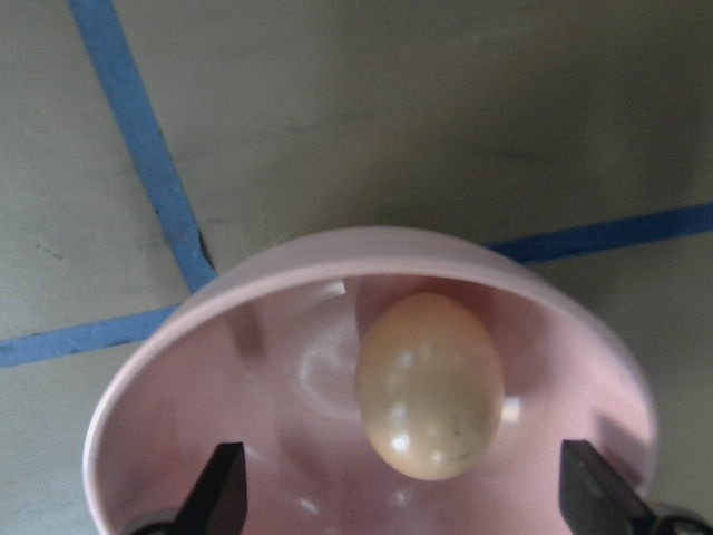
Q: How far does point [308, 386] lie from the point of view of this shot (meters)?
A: 0.166 m
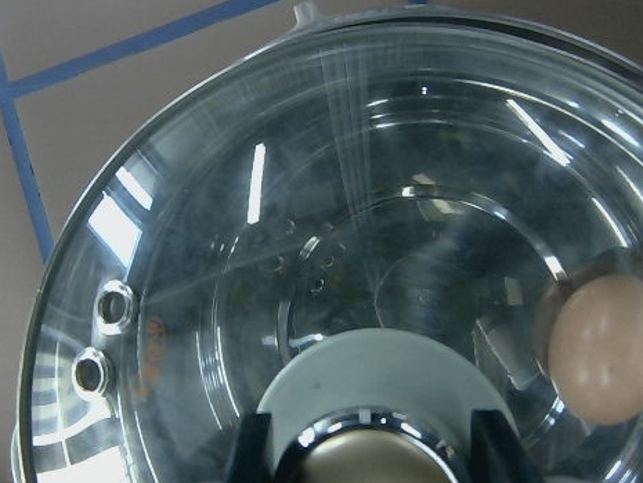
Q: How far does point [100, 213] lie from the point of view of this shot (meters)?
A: 0.214 m
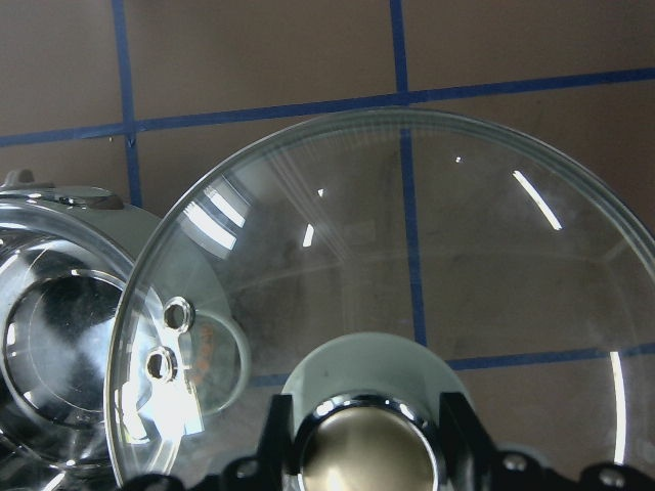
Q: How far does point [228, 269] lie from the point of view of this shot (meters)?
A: 0.239 m
